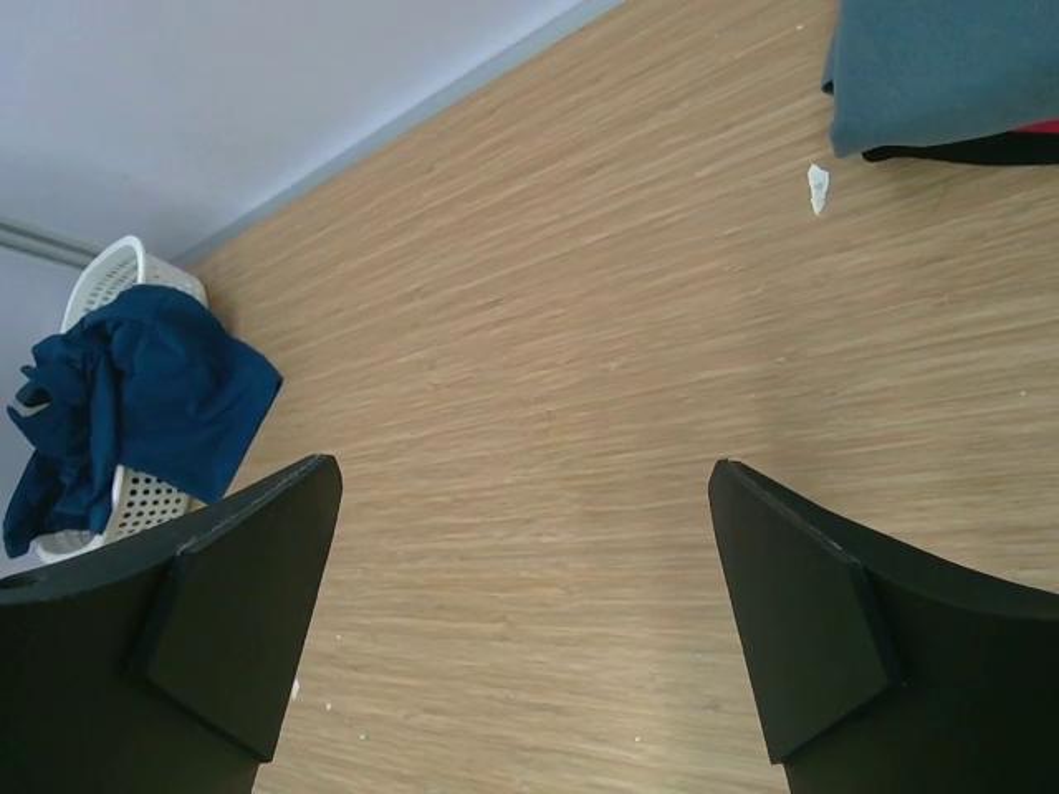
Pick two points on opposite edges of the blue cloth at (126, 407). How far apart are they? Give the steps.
Real size ≈ 24.0 cm
Edges: (26, 435), (271, 367)
Apparent size = √((271 - 26)² + (435 - 367)²) = 254 px
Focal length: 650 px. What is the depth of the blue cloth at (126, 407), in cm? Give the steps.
Distance from the camera = focal length × real size / apparent size = 650 × 24.0 / 254 = 61.4 cm
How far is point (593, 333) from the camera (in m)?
0.415
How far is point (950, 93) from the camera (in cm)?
21.5
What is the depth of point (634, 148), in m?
0.421
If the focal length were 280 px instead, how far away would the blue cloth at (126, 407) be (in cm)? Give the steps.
Distance from the camera = focal length × real size / apparent size = 280 × 24.0 / 254 = 26.5 cm
